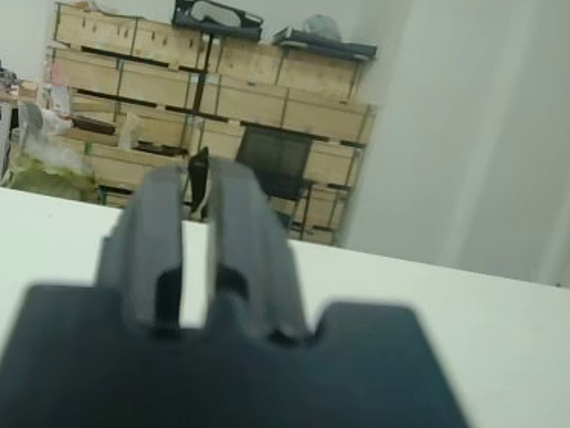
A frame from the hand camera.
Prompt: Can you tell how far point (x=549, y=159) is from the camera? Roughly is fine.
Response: about 8 ft

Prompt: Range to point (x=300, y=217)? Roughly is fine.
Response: about 9 ft

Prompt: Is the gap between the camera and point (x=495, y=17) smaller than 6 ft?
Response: no

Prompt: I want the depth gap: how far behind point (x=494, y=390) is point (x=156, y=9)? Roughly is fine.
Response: about 8 ft

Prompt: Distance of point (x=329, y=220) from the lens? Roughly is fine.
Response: about 9 ft

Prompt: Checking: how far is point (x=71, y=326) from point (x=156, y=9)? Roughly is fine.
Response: about 10 ft

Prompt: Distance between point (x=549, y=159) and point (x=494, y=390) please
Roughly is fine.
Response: about 8 ft

